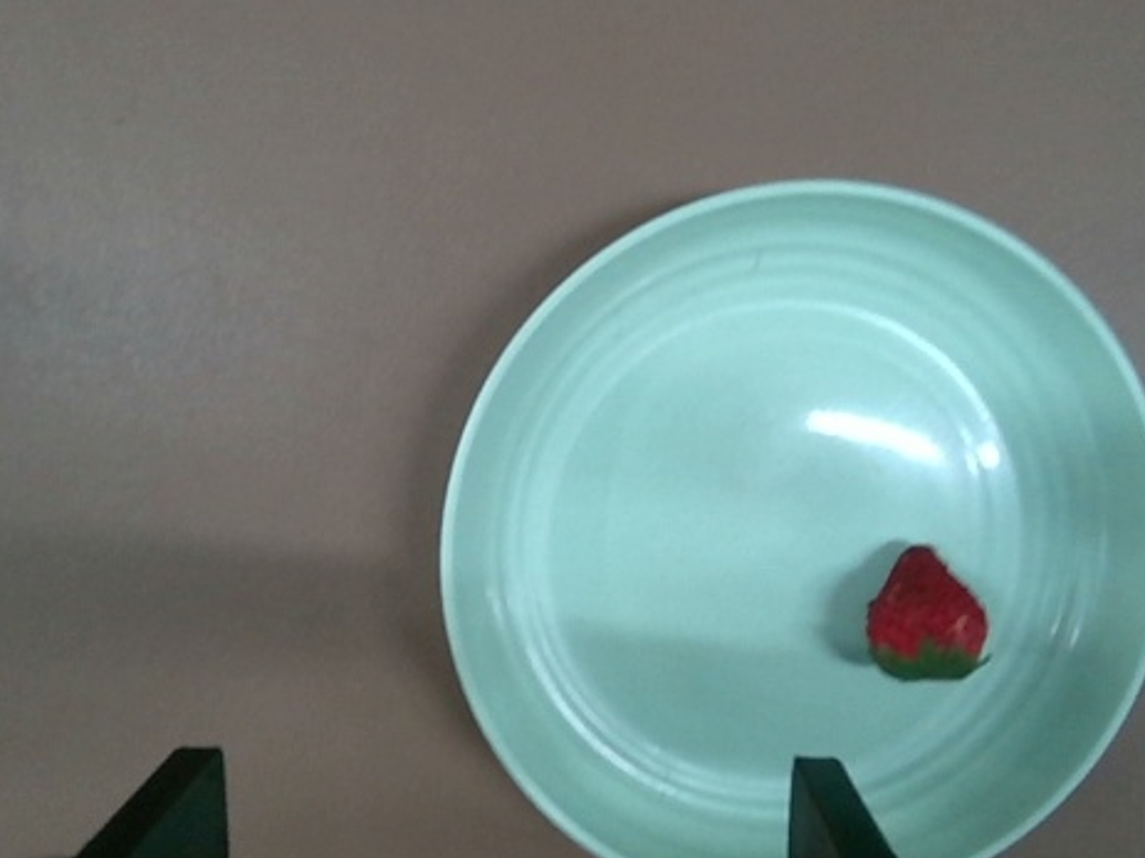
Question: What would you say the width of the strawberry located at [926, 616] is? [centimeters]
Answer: About 3.1 centimeters across.

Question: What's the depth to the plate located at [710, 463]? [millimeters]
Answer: That's 272 millimeters.

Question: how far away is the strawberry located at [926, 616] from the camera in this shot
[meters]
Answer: Close to 0.252 meters.

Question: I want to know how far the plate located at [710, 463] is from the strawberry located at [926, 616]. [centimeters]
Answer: roughly 7.0 centimeters

